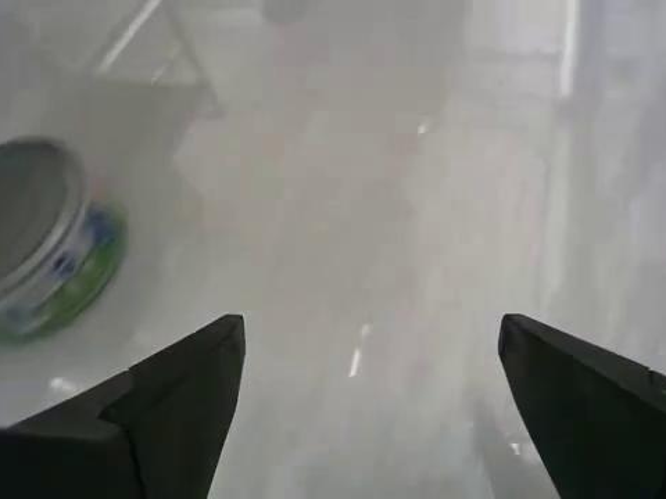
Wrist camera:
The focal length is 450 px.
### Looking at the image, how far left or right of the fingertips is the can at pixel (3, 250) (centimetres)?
Left by 13.1 cm.

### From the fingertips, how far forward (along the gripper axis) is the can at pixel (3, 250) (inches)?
Around 2.3 in.

